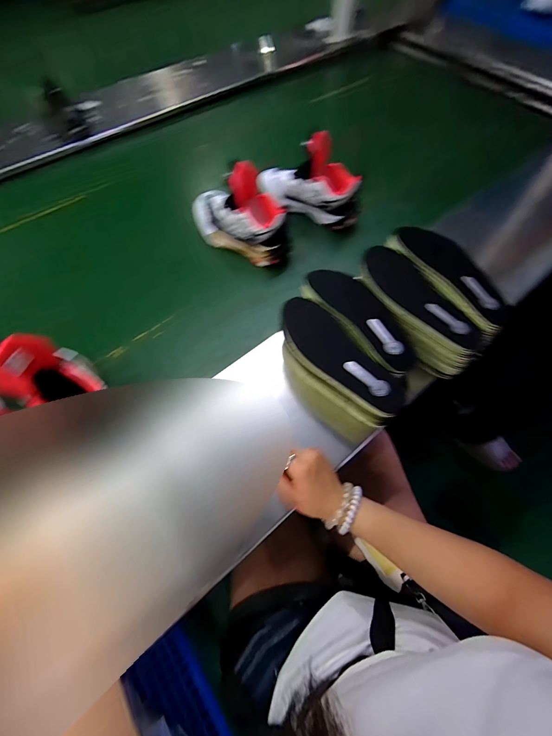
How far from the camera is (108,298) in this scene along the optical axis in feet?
2.079

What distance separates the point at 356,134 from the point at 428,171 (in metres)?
0.300

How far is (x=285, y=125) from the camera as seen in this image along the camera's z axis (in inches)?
50.57

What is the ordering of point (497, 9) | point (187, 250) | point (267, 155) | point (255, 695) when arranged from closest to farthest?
1. point (255, 695)
2. point (187, 250)
3. point (497, 9)
4. point (267, 155)

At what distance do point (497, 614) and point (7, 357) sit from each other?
0.630 metres

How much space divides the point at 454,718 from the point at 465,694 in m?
0.018

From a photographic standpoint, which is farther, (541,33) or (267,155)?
(267,155)

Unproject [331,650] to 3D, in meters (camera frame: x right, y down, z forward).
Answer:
(0.065, 0.333, 0.375)

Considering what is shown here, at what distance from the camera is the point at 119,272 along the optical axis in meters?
0.643

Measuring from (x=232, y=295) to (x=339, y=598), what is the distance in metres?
0.572

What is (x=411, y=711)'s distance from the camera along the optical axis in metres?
0.234

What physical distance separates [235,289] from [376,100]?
85.5 centimetres

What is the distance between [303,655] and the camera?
38.3cm

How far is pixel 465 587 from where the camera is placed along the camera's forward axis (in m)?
0.339

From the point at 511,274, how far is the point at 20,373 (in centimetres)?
103.4

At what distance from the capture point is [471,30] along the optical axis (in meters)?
1.046

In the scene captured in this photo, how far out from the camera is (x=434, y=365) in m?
0.513

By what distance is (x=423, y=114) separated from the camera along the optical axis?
981 millimetres

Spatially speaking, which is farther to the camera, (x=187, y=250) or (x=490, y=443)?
(x=490, y=443)

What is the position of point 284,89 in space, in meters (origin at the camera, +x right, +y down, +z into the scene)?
(0.032, -1.052, 1.203)

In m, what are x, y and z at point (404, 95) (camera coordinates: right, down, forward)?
(0.403, -0.857, 1.000)

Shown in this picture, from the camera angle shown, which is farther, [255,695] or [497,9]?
[497,9]

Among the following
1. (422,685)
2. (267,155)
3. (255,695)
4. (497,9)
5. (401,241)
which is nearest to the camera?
(422,685)
